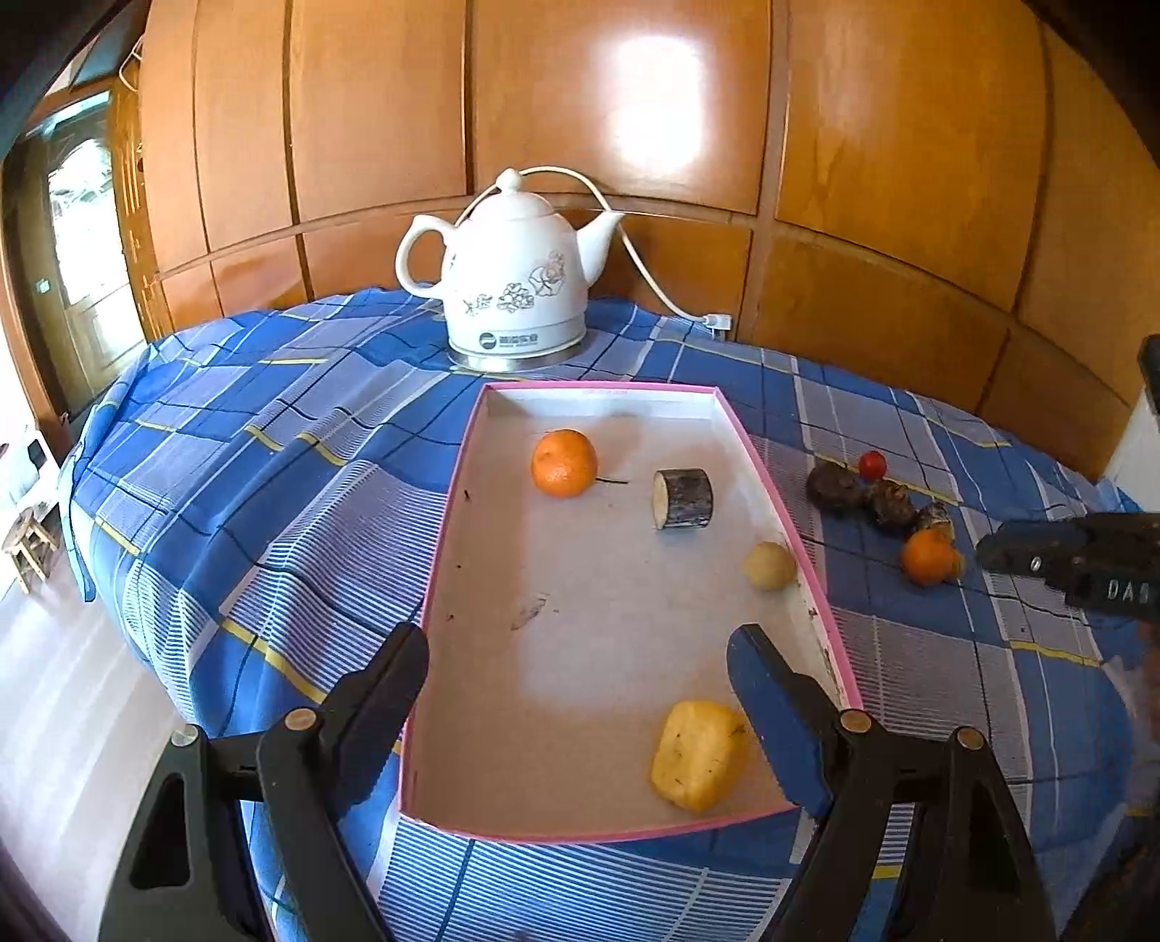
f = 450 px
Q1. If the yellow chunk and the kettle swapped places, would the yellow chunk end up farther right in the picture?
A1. No

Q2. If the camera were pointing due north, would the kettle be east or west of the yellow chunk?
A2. West

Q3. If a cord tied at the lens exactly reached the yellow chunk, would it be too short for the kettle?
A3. Yes

